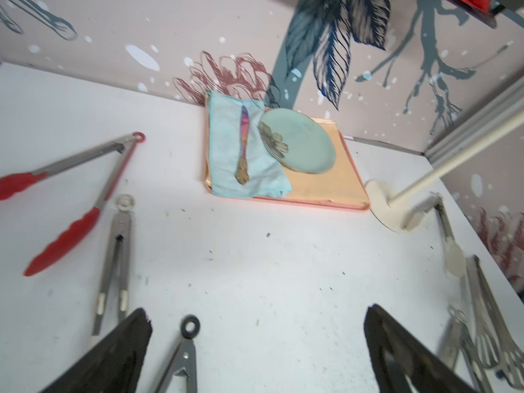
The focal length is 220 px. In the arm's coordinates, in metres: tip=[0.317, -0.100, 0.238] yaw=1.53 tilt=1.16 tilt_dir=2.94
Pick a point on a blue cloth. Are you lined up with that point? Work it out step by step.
Blue cloth: at (268, 183)
Spot straight below the gripper: (190, 353)
Offset right in the image ~ 0.095 m
Offset up in the image ~ 0.238 m
Image right, in the arm's axes = (cos(yaw), sin(yaw)) = (cos(1.53), sin(1.53)) = (0.041, 0.999)
Image up, in the arm's axes = (-sin(yaw), cos(yaw)) = (-0.999, 0.041)
Move = offset right * image right + offset up * image up = 0.095 * (0.041, 0.999) + 0.238 * (-0.999, 0.041) = (-0.234, 0.105) m
Goal = tip + move = (0.317, -0.100) + (-0.234, 0.105) = (0.083, 0.005) m
Length of the move = sqrt((-0.234)**2 + 0.105**2) = 0.256 m
Lined up (within 0.02 m)? 0.256 >= 0.02, so no
